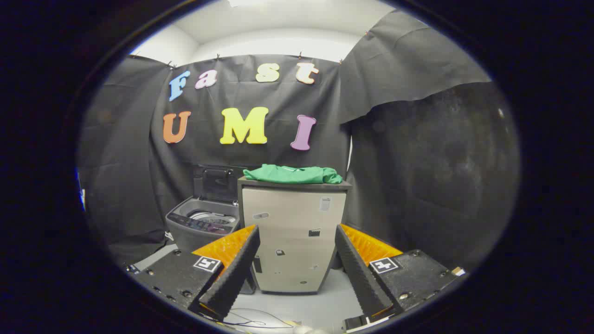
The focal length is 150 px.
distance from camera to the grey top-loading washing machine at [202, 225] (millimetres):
524
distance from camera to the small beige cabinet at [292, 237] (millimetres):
512
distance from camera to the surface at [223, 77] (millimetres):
880
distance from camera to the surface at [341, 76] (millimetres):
978
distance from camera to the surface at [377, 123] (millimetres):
727
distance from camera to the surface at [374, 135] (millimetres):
764
